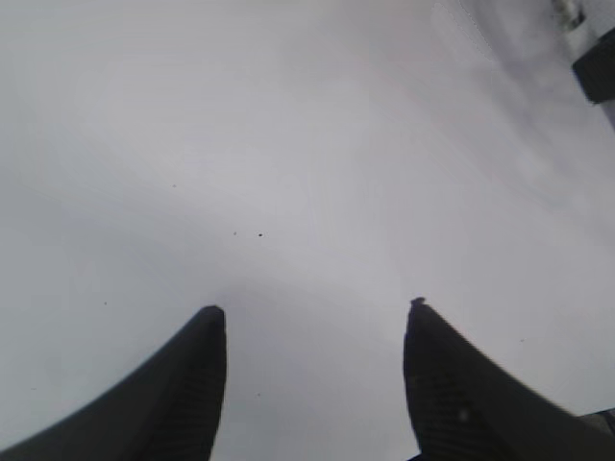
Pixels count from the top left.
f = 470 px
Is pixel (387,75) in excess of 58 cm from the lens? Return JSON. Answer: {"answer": false}
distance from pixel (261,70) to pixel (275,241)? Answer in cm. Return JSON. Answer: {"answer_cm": 8.3}
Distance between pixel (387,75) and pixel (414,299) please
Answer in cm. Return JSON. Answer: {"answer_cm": 11.7}
